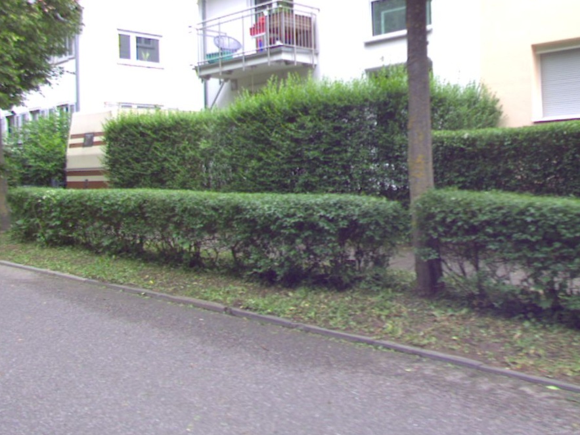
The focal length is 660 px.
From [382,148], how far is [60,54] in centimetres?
762

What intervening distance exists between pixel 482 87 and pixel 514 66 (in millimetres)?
702

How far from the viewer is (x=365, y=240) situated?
22.1 ft

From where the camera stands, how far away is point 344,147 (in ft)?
36.1

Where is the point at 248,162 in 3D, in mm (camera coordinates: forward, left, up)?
(12836, 775, 1038)

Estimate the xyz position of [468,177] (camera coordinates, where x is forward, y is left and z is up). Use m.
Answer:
(9.83, -2.75, 0.60)

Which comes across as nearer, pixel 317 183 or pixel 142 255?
pixel 142 255

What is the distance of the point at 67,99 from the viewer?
25319mm

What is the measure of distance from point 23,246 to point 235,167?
3.92 m

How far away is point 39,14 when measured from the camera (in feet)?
40.5

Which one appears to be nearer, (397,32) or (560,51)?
(560,51)

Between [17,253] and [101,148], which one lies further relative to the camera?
[101,148]

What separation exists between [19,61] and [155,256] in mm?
5528

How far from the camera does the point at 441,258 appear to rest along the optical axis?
8939mm

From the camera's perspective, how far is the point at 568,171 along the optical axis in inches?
319

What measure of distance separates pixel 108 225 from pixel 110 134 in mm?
7040

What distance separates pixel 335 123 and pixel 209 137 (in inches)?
154

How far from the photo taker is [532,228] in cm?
506

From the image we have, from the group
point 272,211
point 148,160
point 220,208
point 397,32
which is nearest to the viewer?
point 272,211

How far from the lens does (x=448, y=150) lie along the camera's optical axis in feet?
31.2

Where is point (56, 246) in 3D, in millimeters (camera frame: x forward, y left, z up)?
(11526, 3807, -435)

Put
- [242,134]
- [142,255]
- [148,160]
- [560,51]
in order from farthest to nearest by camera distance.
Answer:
[148,160]
[242,134]
[560,51]
[142,255]

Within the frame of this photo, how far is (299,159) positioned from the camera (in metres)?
11.8
